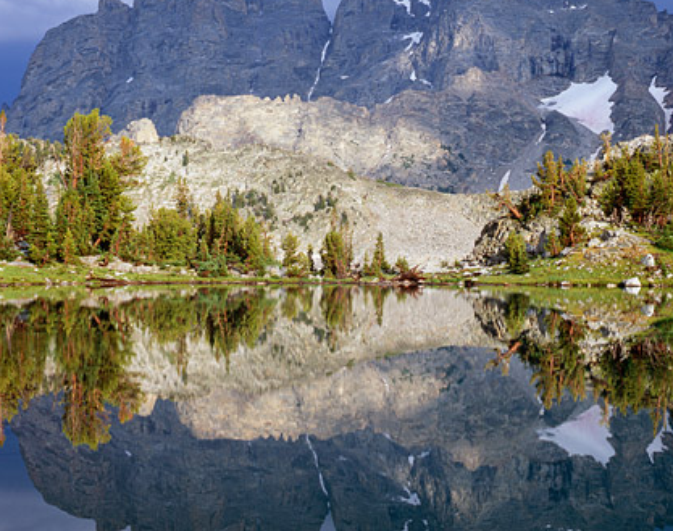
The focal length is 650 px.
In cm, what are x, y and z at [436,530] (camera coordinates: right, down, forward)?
(166, 437, 1060)

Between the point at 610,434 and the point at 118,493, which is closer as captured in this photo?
the point at 118,493

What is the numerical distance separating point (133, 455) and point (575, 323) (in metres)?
35.6

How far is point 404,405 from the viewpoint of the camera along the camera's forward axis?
20.4 m

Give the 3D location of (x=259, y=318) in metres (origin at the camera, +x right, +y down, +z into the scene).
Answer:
(-5.89, 4.18, 50.69)

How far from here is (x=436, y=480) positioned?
1282cm

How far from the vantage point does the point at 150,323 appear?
140 feet

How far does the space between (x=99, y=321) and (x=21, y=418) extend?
2591 centimetres

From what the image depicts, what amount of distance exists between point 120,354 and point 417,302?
50.9 metres

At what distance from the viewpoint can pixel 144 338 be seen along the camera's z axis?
114 feet

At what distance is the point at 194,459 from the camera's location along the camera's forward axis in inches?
569

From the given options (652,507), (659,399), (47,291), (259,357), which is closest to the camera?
(652,507)

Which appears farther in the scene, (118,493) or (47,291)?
(47,291)

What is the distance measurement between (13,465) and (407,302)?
64382mm

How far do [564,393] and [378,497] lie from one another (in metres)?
10.6

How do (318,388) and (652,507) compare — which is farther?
(318,388)

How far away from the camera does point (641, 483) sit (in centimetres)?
1194

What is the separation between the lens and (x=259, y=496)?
1231cm

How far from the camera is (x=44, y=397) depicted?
1948 centimetres

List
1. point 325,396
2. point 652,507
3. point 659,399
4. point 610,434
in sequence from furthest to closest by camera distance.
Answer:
point 325,396, point 659,399, point 610,434, point 652,507

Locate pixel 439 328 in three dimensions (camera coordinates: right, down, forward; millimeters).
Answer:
(7246, 4436, 44822)

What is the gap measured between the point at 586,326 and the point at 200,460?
32.5 meters

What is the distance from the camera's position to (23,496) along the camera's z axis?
40.3 feet
